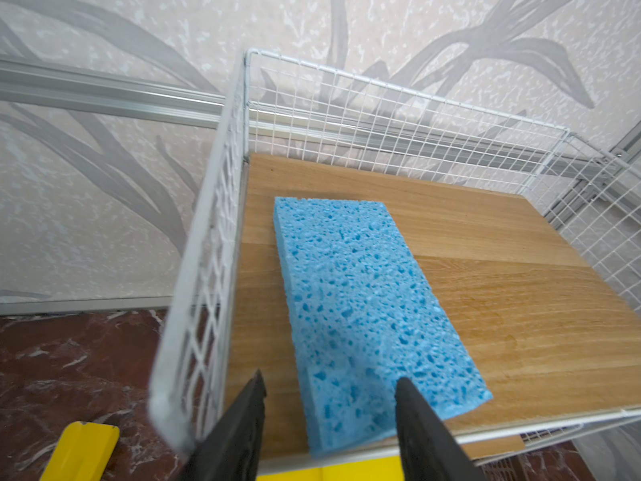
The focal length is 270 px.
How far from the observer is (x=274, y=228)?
169mm

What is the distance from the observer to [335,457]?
0.096 meters

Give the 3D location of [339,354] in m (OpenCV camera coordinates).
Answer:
(0.008, 0.042, 0.107)

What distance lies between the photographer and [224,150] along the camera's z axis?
95mm

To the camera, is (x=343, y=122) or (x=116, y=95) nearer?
(x=116, y=95)

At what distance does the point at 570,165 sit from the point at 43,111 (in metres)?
0.788

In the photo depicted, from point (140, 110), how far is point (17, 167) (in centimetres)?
19.3

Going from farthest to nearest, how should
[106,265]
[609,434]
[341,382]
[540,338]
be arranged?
1. [609,434]
2. [106,265]
3. [540,338]
4. [341,382]

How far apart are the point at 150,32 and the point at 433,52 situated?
1.106 feet

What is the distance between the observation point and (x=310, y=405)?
0.097 meters

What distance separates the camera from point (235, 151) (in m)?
0.126

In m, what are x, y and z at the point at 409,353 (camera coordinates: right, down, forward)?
(0.038, 0.045, 0.113)

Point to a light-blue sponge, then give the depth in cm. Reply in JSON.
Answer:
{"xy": [361, 300], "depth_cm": 12.6}

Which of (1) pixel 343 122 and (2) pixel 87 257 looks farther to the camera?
(2) pixel 87 257

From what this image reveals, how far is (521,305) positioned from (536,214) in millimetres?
141

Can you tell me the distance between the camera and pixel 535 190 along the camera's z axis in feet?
1.871

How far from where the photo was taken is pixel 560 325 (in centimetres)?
17.1

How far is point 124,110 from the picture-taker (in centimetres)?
31.2
